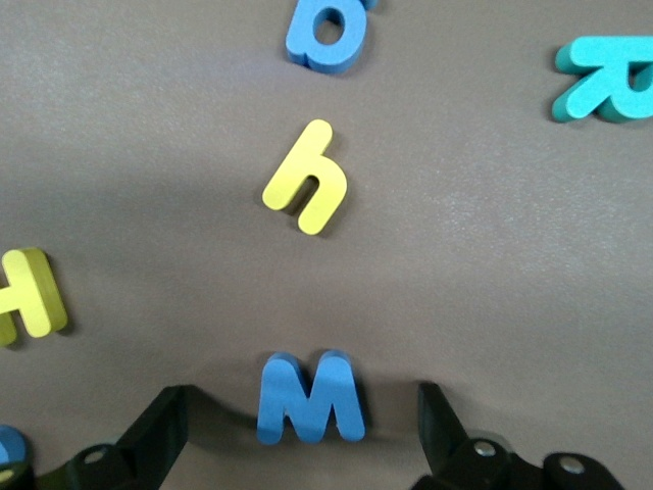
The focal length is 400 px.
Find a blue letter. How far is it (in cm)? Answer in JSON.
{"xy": [284, 393], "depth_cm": 13.9}
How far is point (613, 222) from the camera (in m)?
0.14
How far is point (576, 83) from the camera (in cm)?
13.3
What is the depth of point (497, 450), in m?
0.10
